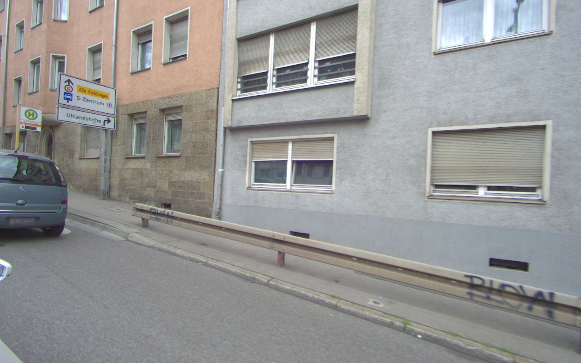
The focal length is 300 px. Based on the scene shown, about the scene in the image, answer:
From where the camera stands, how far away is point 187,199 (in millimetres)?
9248

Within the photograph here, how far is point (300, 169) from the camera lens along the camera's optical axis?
7427 mm

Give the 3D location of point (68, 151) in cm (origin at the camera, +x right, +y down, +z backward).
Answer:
(-1000, -163, -1337)

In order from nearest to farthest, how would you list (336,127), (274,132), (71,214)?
(71,214), (336,127), (274,132)

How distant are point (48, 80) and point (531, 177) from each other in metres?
17.5

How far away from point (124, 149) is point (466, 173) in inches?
434

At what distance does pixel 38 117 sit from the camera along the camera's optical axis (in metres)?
13.0

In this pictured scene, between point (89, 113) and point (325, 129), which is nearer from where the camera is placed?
point (325, 129)

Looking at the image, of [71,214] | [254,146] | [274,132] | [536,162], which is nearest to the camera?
[536,162]

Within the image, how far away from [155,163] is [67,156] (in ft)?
20.8

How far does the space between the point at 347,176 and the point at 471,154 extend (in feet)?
7.83

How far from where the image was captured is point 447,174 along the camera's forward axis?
5699mm

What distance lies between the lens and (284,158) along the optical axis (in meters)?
7.64

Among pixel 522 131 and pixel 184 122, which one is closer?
pixel 522 131

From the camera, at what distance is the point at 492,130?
534cm

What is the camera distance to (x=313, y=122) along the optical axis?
7112mm

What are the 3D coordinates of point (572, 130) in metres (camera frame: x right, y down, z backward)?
(4.44, -0.90, -4.73)

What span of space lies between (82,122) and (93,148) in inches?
104

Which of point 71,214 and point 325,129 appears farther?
point 325,129

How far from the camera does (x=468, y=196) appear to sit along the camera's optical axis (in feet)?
17.8

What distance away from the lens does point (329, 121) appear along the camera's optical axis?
686 centimetres

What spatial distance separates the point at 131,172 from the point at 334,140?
7.91 metres

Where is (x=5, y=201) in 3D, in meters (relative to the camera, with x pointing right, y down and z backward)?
(-4.50, 0.18, -4.69)
